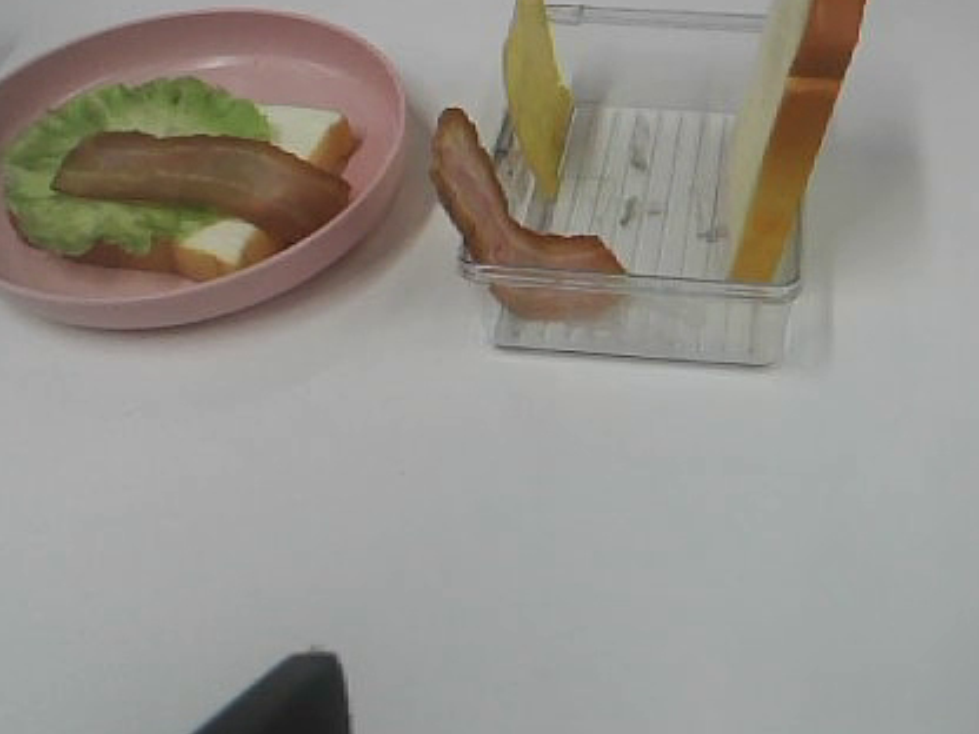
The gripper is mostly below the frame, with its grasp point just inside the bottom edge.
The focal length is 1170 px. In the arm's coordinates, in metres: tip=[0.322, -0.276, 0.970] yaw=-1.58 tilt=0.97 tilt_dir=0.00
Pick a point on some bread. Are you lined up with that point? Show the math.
Bread: pixel (813, 31)
Going straight down, the gripper lands: below the picture
Error right in the picture ≈ 0.056 m
Error up in the picture ≈ 0.303 m
Picture right, in the arm's axes = (cos(yaw), sin(yaw)) = (cos(-1.58), sin(-1.58)) = (-0.009, -1.000)
Picture up, in the arm's axes = (-sin(yaw), cos(yaw)) = (1.000, -0.009)
Move = error right × picture right + error up × picture up = 0.056 × (-0.009, -1.000) + 0.303 × (1.000, -0.009) = (0.302, -0.059) m
Target = tip + move = (0.322, -0.276) + (0.302, -0.059) = (0.624, -0.335) m
Distance to move = √(0.302² + (-0.059)²) = 0.308 m
Lined up (within 0.02 m)? 0.308 ≥ 0.02, so no
